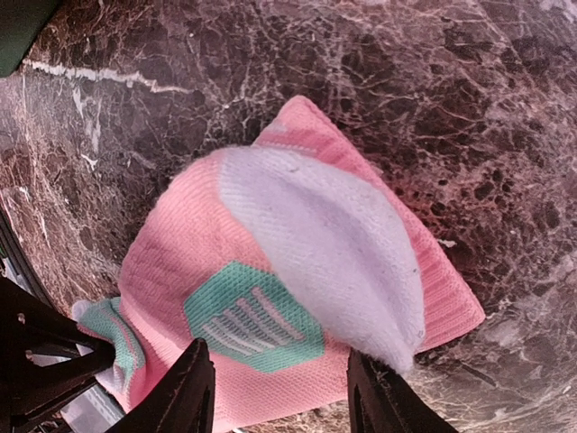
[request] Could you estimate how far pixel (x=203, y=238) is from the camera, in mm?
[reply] 99 millimeters from the camera.
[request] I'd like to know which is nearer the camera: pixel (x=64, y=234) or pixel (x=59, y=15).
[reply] pixel (x=59, y=15)
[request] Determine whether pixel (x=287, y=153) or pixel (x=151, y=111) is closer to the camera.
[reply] Pixel (x=287, y=153) is nearer the lens.
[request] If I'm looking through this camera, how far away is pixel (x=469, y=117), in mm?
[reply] The depth is 68 millimeters.
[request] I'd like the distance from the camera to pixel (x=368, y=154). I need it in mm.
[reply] 83 millimeters or so.
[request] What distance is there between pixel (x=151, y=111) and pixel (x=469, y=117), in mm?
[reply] Somewhere around 114 millimeters.
